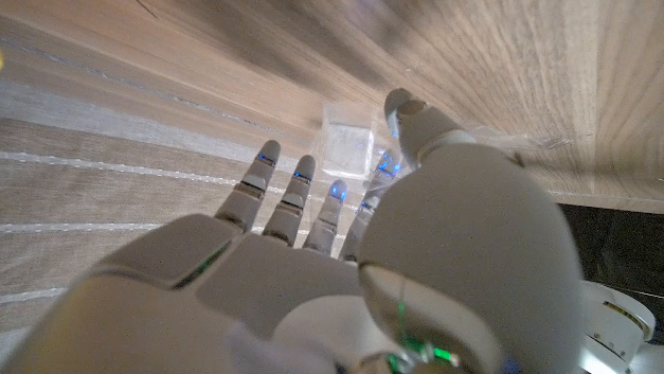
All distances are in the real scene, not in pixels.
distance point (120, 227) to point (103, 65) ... 13.1 inches.
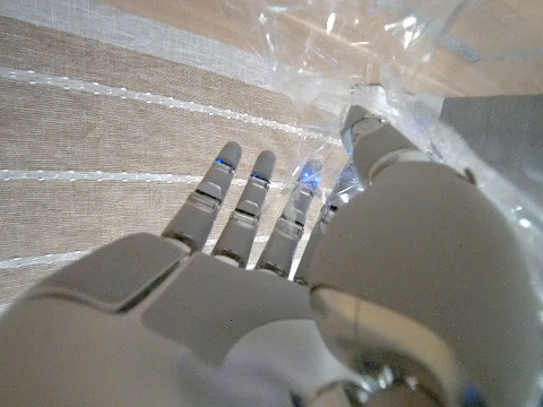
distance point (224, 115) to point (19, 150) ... 9.9 inches.
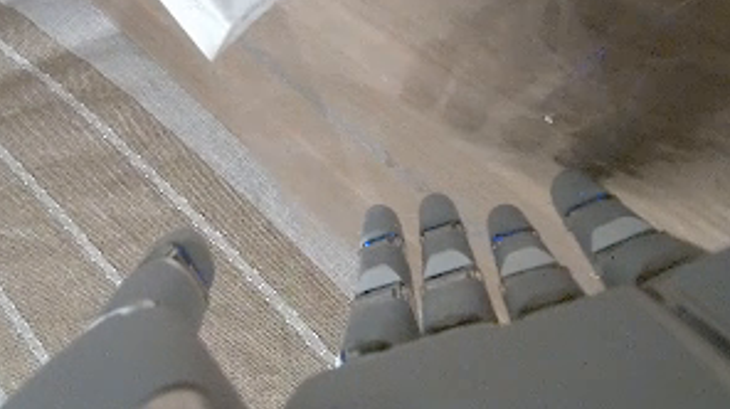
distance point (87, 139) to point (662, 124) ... 25.2 inches.
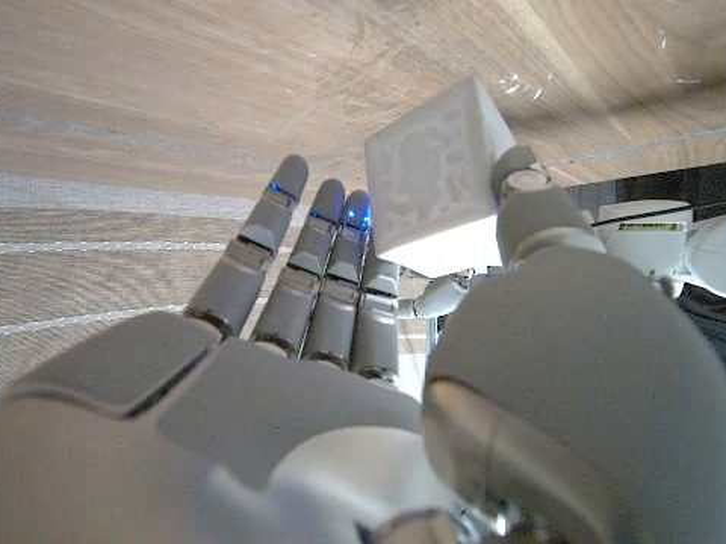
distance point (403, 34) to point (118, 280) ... 21.9 inches.
